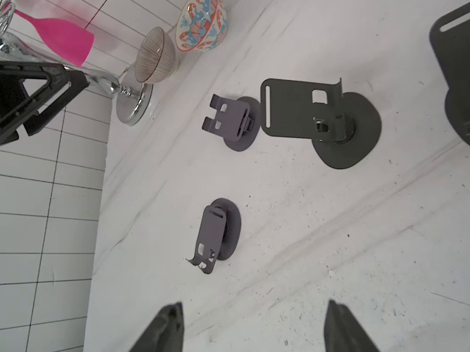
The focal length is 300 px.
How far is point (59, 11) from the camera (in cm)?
71.1
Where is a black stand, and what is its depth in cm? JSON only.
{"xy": [312, 111], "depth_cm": 29.8}
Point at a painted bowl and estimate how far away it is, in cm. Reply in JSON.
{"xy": [204, 1], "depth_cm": 56.6}
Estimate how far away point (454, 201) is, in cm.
26.7
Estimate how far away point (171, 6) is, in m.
0.70
